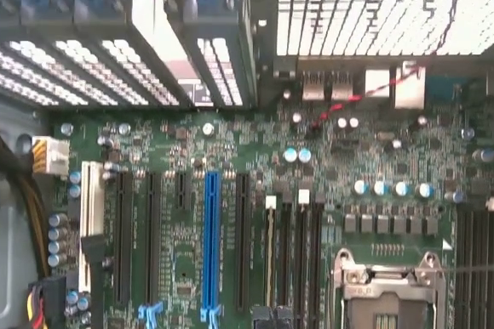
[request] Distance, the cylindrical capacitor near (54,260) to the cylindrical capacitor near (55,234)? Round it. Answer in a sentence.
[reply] The straight-line distance between the cylindrical capacitor near (54,260) and the cylindrical capacitor near (55,234) is 2 cm.
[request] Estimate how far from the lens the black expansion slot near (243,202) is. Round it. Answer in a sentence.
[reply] Measured from the camera, the black expansion slot near (243,202) is 22 cm away.
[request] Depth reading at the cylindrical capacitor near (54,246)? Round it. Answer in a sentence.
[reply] The cylindrical capacitor near (54,246) lies at roughly 23 cm from the camera.
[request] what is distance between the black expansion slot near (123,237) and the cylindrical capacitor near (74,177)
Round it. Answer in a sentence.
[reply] The real-world distance between the black expansion slot near (123,237) and the cylindrical capacitor near (74,177) is approximately 5 cm.
